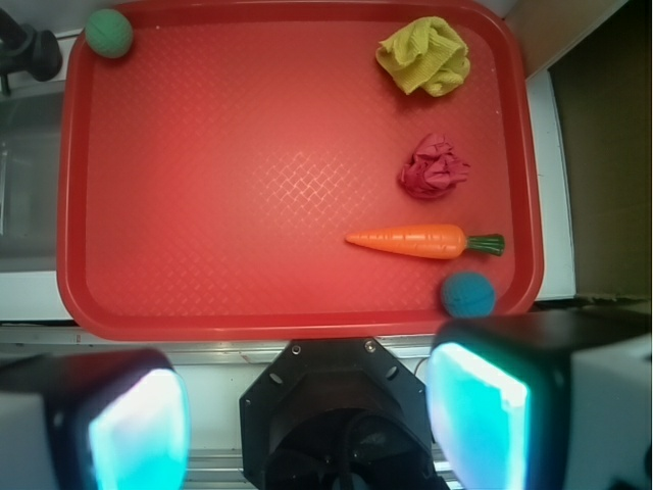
In three-dimensional space, how far apart are the point at column 171, row 92 and the red tray at column 225, row 204, in inches?
Straight-line distance, the point at column 171, row 92 to the red tray at column 225, row 204: 4.5 inches.

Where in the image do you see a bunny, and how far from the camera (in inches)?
I can't tell, because I don't see any bunny.

Point to a crumpled pink paper wad, then give the depth in inches.
column 434, row 168, 10.1 inches

Is there an orange carrot in view?
Yes

what is distance of the green ball at column 108, row 34 to the camera
In inches, please.
Looking through the camera, the green ball at column 108, row 34 is about 10.7 inches away.

